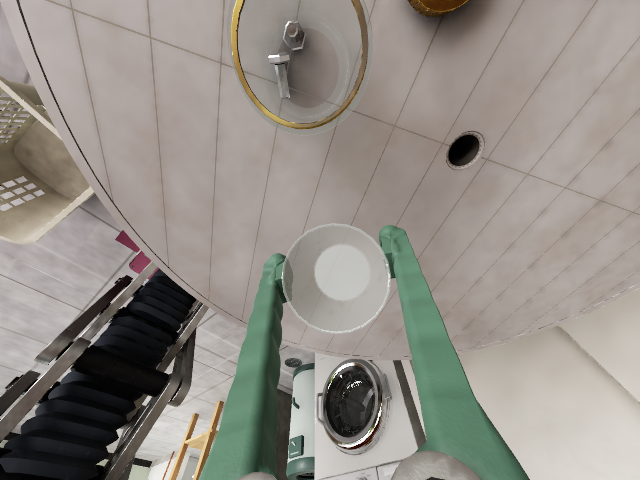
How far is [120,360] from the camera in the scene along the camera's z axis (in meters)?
0.44

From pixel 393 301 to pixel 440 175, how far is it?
0.758ft

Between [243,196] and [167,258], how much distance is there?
0.17m

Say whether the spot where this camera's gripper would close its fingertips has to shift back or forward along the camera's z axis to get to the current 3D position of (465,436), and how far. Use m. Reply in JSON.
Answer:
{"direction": "back", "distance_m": 0.128}

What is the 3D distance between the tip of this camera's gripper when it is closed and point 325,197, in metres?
0.14

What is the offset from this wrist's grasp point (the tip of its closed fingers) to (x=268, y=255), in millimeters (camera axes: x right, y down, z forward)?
(-90, 12, 172)

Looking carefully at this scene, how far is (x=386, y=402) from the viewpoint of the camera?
1.15m

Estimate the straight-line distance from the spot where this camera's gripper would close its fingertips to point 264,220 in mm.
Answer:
168

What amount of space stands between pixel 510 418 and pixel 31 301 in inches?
103.54

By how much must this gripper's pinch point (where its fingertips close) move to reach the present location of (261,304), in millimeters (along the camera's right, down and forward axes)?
(-42, 22, -54)

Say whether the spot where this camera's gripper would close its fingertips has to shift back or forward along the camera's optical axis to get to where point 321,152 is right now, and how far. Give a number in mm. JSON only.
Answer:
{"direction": "forward", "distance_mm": 90}

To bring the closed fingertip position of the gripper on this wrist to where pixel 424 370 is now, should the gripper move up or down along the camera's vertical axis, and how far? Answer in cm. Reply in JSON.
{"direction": "down", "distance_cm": 2.3}

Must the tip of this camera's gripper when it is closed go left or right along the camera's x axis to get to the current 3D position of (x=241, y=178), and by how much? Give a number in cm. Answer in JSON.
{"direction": "left", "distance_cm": 10.8}

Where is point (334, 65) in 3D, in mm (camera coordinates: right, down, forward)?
(14, -170, 219)

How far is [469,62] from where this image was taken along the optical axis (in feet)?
0.72

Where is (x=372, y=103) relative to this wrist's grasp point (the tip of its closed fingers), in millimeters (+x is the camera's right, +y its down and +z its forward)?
(44, -155, 64)

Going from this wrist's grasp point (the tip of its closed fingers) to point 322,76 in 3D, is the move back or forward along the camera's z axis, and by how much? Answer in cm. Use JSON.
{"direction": "forward", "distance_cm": 5.0}

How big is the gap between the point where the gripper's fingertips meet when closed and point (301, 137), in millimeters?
154

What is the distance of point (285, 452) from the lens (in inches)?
72.81

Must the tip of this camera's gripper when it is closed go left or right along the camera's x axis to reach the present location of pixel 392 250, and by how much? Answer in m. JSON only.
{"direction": "right", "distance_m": 0.031}
